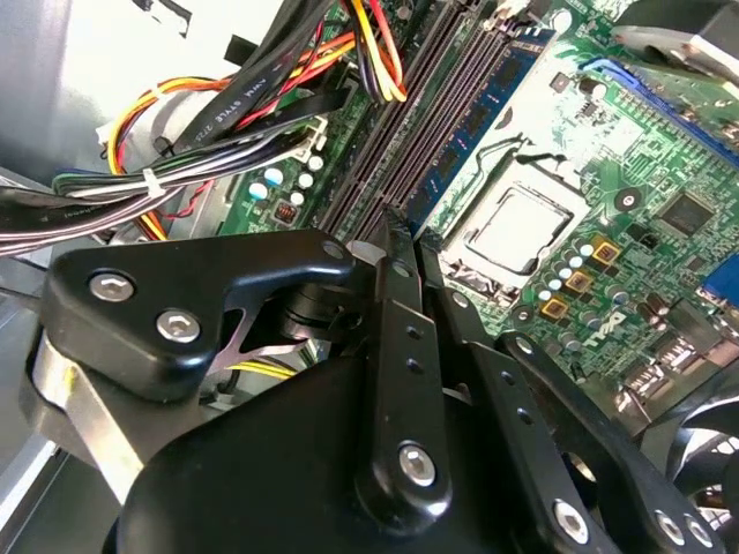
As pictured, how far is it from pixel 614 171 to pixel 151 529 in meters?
0.212

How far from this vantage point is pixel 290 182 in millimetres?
196

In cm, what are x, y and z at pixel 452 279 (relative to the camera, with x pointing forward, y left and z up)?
(22.4, -4.1, -0.3)

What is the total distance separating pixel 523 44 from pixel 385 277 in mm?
99

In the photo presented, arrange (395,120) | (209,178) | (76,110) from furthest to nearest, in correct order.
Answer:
(76,110) > (395,120) > (209,178)

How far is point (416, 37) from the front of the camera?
163 mm

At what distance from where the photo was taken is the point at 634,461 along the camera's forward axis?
0.091 m

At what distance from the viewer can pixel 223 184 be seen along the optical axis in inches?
8.25

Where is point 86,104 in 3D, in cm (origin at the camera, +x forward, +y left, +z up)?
(20.1, 12.5, 7.6)

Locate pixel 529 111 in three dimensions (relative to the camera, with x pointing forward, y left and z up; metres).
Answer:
(0.185, -0.066, 0.066)

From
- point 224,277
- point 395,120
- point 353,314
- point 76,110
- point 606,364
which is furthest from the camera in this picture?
point 606,364

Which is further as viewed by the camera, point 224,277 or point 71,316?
point 224,277

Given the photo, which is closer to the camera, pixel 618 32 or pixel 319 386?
pixel 319 386

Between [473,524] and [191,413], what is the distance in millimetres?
45

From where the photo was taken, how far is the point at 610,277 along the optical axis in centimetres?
22.8

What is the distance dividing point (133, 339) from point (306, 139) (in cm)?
11.2

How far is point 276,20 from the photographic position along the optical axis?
116 mm

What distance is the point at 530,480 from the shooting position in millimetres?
68

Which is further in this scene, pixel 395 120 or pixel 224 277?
pixel 395 120

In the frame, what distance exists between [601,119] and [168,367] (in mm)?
190

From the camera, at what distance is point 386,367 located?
79 millimetres

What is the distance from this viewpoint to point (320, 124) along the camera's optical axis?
166 mm

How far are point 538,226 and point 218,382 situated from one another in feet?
0.657
